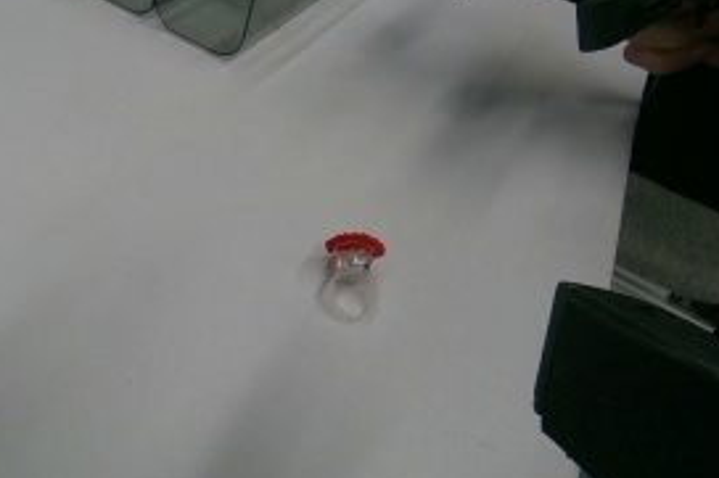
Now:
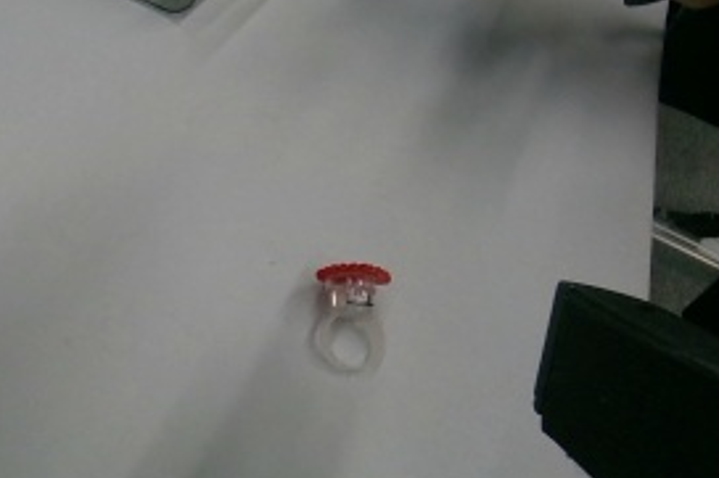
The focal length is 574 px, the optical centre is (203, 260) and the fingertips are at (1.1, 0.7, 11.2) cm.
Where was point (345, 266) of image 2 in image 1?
[348, 235]
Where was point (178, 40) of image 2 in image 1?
[224, 77]
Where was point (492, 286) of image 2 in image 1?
[475, 271]
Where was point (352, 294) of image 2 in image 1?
[354, 258]
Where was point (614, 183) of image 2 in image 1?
[587, 207]
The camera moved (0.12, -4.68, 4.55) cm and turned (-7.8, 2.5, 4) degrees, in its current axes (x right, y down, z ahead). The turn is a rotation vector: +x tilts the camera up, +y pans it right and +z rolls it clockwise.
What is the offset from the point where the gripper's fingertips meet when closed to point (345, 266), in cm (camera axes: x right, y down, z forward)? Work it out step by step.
Match in image 1: (348, 235)
Lens distortion: small
With the camera's turn undone = (348, 235) rotated by (7.8, -2.5, -4) degrees = (319, 147)
Disparity in y = 147 - 266 = -119 px
Pixels from centre = 147 - 260 = -113 px
Depth = (focal length * move down - pixels from centre * move ahead) / disparity = (574 * (-4.68) - (-113) * 4.55) / (-119) = (-2686.32 - (-514.15)) / (-119) = -2172.17 / (-119) = 18.3 cm
Right of the camera = (x - centre x) * depth / focal length = (345 - 203) * 18.3 / 574 = 4.5 cm
Down from the camera = (y - centre y) * depth / focal length = (266 - 260) * 18.3 / 574 = 0.2 cm
Offset = (right, down, depth) - fingertips = (4.5, 0.2, 18.3) - (1.1, 0.7, 11.2) = (3.4, -0.5, 7.1) cm
Would closing now pinch that exact spot? no
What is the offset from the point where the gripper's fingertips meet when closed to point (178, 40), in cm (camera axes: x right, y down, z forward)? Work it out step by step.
Match in image 1: (224, 77)
Lens distortion: small
With the camera's turn undone = (224, 77) rotated by (7.8, -2.5, -4) degrees = (183, -14)
Disparity in y = -14 - 40 = -54 px
Pixels from centre = -14 - 260 = -274 px
Depth = (focal length * move down - pixels from centre * move ahead) / disparity = (574 * (-4.68) - (-274) * 4.55) / (-54) = (-2686.32 - (-1246.7)) / (-54) = -1439.62 / (-54) = 26.7 cm
Right of the camera = (x - centre x) * depth / focal length = (178 - 203) * 26.7 / 574 = -1.2 cm
Down from the camera = (y - centre y) * depth / focal length = (40 - 260) * 26.7 / 574 = -10.2 cm
Offset = (right, down, depth) - fingertips = (-1.2, -10.2, 26.7) - (1.1, 0.7, 11.2) = (-2.3, -10.9, 15.5) cm
Would closing now pinch that exact spot? no
